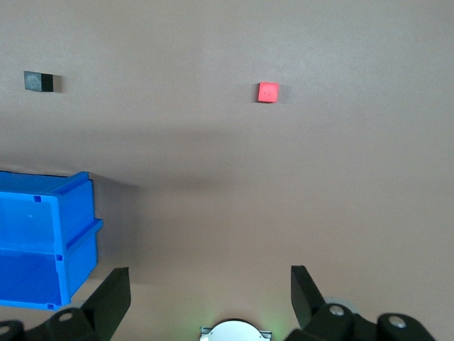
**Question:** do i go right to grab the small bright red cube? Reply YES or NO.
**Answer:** YES

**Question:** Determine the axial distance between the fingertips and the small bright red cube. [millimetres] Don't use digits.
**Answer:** three hundred seventy-eight millimetres

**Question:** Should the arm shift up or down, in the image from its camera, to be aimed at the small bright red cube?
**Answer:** up

